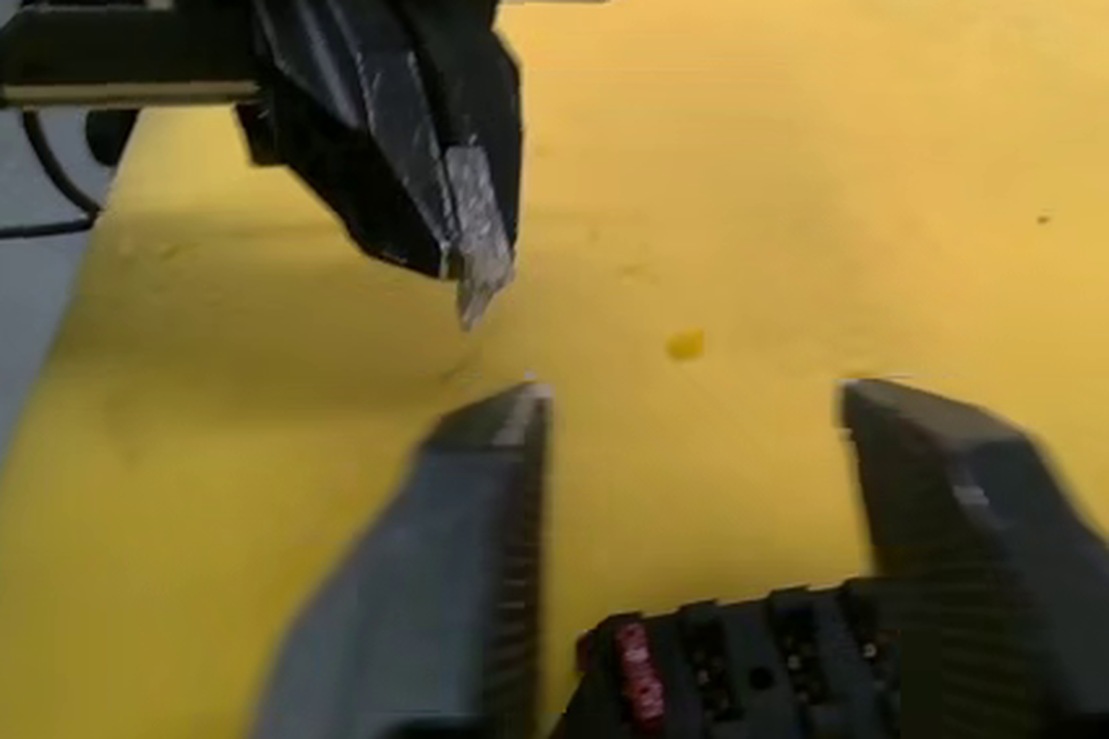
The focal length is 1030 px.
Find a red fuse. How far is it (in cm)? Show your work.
Location: (645, 695)
Edges: (627, 626), (654, 732)
Span in pixels = √((654 - 627)² + (732 - 626)²) = 109 px
Physical span ≈ 2.1 cm
Depth = focal length · physical span / span in pixels = 1030 · 2.1 / 109 = 19.8 cm
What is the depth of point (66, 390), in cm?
27.2
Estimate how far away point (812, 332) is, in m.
0.286
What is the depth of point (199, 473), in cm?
25.1
